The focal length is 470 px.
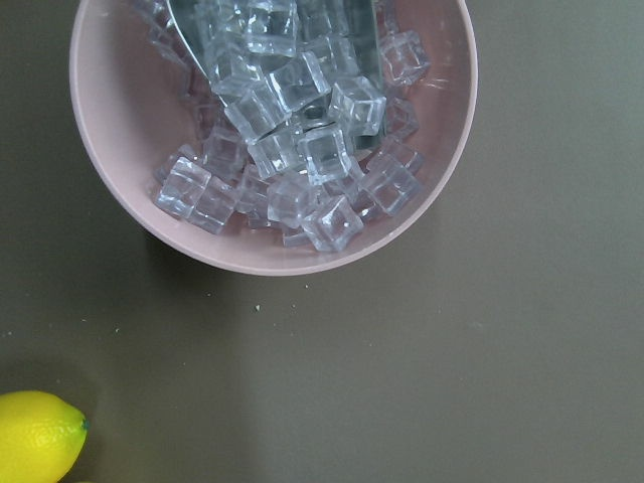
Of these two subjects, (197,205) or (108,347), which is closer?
(197,205)

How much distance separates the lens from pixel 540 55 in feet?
1.09

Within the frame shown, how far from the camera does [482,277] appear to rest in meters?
0.34

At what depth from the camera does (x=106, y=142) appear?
23.8 cm

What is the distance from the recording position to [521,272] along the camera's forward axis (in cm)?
33.7

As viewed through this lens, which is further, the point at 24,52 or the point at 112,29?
the point at 24,52

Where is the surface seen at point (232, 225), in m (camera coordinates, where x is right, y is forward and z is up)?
(-0.055, 0.283, 0.009)

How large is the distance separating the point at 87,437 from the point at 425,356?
247 mm

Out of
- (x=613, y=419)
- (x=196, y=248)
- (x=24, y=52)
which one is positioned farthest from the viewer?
(x=613, y=419)

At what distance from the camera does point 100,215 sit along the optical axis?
32.3cm

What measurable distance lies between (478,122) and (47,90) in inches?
11.81

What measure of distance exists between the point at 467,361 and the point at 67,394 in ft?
0.94

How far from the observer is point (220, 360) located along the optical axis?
330 millimetres

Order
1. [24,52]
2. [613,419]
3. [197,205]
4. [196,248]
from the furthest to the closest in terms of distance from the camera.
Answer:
[613,419] > [24,52] > [197,205] > [196,248]

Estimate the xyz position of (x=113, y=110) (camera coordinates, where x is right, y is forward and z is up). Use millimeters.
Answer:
(-113, 250, 70)

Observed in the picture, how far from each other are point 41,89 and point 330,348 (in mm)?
269

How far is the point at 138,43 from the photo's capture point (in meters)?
0.27

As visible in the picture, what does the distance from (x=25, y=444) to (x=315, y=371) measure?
0.597 feet

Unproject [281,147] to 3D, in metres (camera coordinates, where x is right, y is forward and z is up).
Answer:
(-0.022, 0.244, 0.049)

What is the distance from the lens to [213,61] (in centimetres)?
23.9

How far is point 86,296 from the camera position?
1.063 feet

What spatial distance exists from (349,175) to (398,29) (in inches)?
4.01
